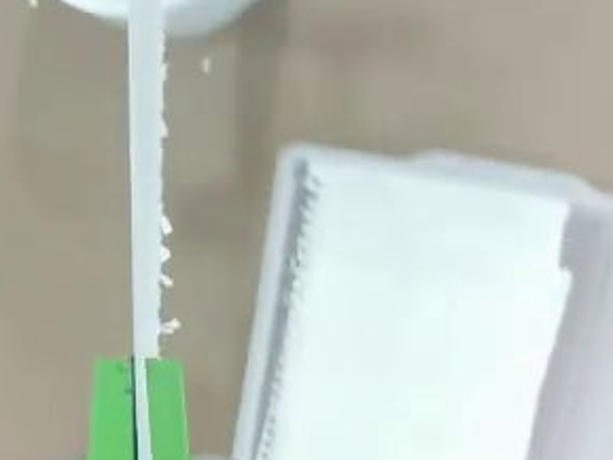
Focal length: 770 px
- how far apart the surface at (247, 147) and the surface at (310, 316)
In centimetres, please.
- 10.0 cm
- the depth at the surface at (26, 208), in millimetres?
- 425 mm
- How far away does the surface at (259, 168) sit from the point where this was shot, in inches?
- 16.7 in
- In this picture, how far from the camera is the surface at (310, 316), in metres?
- 0.426 m
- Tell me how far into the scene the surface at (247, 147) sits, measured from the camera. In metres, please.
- 0.422 m
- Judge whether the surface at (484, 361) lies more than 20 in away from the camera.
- No
